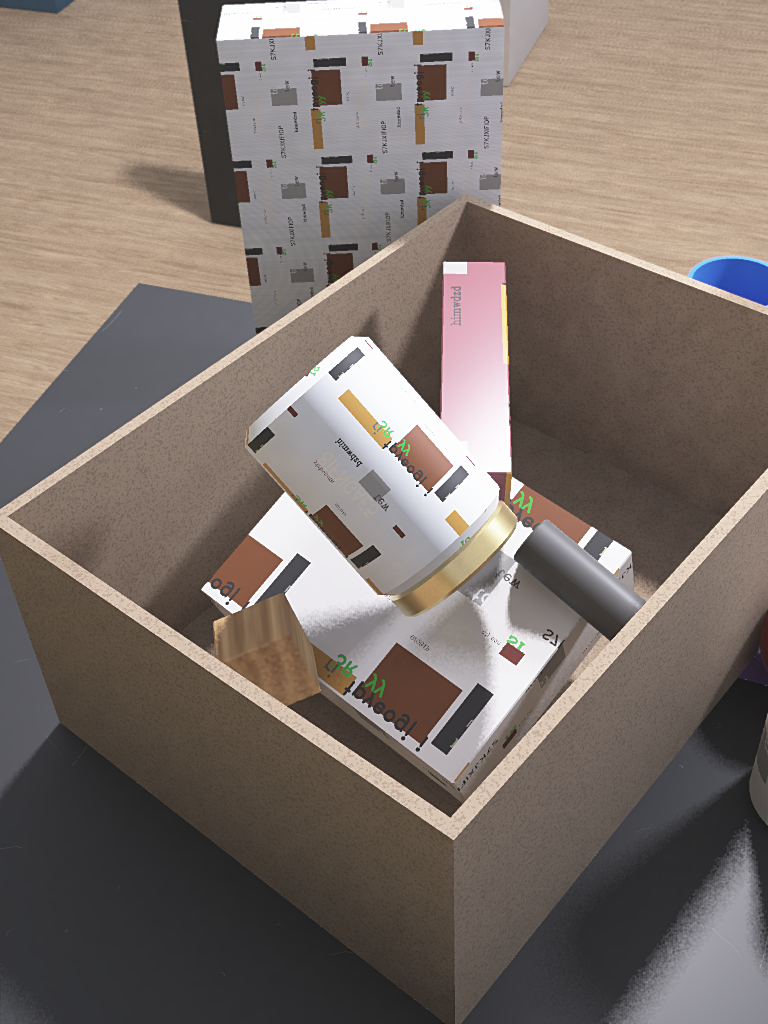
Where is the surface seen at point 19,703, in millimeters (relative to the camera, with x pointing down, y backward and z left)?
(117, -775, 223)

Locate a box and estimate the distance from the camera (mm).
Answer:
(354,130), 828 mm

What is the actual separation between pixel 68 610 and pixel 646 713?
11.69 inches

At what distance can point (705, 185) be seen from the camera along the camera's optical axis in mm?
2706

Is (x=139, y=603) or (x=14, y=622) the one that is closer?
(x=139, y=603)

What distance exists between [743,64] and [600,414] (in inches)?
101.08

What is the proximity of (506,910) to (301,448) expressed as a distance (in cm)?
23.9

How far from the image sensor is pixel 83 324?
7.967 feet

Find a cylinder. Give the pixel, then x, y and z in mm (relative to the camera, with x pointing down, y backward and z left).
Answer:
(578, 579), at (35, -665, -102)

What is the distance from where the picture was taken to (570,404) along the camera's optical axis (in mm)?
898

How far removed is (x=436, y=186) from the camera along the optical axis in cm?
85.7

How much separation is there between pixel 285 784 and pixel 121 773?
188mm

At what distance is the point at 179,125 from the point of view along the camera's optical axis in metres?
3.01

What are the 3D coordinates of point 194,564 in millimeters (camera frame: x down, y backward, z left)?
(33, -789, 118)

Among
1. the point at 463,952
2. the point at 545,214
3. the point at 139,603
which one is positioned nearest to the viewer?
the point at 463,952

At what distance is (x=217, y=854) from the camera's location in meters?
0.69

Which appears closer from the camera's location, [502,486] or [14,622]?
[502,486]

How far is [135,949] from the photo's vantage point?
2.150ft

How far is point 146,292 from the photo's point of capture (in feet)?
3.60
